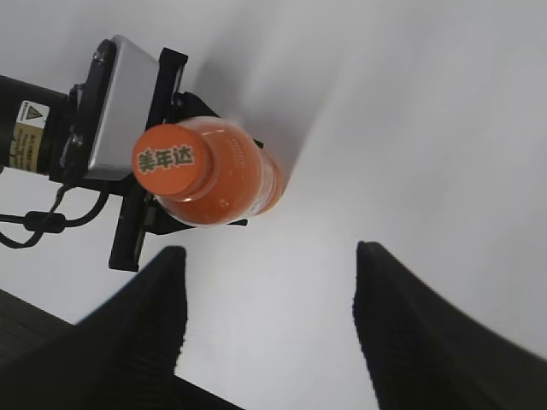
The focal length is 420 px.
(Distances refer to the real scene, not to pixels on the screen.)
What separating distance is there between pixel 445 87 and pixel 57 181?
33.1cm

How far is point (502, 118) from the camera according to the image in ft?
1.256

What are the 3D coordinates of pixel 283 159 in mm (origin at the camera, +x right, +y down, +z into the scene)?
(8, -29, 403)

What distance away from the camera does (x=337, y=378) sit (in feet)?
1.288

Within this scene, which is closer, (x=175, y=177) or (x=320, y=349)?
(x=175, y=177)

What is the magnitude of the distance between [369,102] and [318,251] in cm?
14.8

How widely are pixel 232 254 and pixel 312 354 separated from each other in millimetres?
120

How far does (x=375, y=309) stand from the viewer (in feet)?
0.328

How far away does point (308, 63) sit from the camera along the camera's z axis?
403mm

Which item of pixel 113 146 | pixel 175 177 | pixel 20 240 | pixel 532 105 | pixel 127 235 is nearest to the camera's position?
pixel 175 177

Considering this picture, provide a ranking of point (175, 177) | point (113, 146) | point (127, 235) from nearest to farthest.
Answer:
point (175, 177), point (113, 146), point (127, 235)

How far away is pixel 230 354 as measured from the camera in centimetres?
40.4

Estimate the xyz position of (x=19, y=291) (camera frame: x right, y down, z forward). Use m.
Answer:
(-0.257, 0.103, 0.424)

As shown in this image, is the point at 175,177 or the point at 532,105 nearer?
the point at 175,177

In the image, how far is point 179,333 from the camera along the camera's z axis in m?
0.112

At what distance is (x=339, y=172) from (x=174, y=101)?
172 mm

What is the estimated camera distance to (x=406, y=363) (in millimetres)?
82

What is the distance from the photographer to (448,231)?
385 mm

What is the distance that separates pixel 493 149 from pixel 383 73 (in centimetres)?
12.1

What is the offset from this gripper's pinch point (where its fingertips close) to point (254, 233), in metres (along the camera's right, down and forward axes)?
(-0.019, 0.017, 0.283)

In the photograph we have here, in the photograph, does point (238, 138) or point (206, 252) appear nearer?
point (238, 138)

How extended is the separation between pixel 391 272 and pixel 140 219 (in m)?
0.231

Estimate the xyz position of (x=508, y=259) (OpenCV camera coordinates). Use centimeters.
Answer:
(20.8, 6.3, 37.9)

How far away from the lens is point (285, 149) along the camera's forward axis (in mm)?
403

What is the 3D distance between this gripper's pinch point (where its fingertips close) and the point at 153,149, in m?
0.077

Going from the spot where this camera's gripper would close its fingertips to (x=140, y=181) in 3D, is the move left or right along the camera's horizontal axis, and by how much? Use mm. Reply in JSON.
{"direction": "left", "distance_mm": 52}

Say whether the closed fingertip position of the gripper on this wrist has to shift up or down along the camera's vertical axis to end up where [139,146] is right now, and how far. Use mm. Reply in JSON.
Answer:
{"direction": "up", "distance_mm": 42}
